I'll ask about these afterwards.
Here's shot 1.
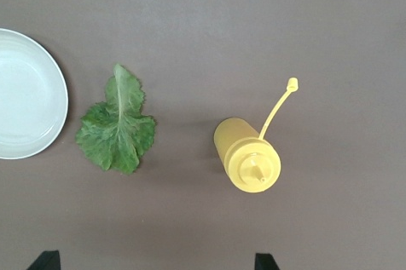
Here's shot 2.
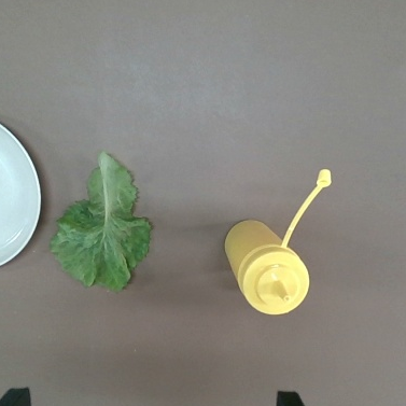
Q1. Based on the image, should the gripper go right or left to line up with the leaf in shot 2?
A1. left

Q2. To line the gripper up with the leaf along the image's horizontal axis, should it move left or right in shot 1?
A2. left

